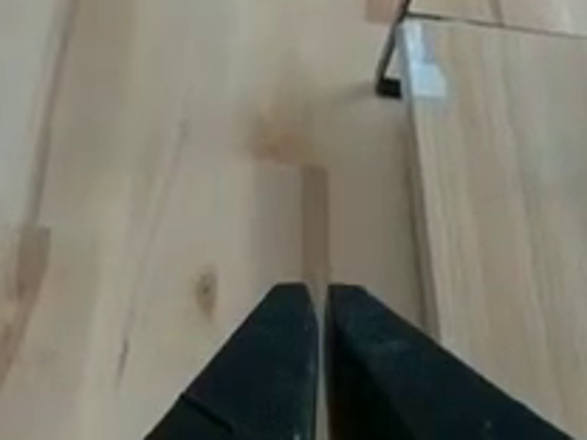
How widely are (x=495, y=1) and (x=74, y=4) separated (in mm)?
216

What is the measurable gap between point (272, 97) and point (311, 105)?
0.018 m

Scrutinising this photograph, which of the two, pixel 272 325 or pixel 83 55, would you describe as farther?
pixel 83 55

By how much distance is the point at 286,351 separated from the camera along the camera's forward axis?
0.086 m

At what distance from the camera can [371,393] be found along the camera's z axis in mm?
82

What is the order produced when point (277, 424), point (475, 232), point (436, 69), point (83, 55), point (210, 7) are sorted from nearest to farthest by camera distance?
point (277, 424), point (475, 232), point (436, 69), point (83, 55), point (210, 7)

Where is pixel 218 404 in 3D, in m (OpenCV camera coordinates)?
(-0.006, 0.015, 0.074)

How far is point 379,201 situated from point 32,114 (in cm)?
15.0

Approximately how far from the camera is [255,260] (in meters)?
0.357

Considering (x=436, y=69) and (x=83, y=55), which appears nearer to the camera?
(x=436, y=69)

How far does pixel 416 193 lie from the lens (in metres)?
0.341

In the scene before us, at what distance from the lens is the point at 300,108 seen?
1.341ft

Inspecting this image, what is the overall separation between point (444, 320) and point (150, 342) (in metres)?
0.104

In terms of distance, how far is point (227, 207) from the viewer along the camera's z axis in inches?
14.54

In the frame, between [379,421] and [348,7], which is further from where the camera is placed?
[348,7]

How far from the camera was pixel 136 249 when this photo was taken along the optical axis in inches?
13.78

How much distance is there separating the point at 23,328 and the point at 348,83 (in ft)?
0.616

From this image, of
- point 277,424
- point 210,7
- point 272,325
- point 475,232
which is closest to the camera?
point 277,424

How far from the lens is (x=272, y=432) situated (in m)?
0.070

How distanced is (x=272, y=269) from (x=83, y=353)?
0.079m

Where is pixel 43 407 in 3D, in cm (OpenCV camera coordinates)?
(-8.4, 6.3, 30.7)

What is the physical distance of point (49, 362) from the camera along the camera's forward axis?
31.6cm

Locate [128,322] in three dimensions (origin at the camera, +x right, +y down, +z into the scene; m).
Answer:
(-0.060, 0.037, 0.331)
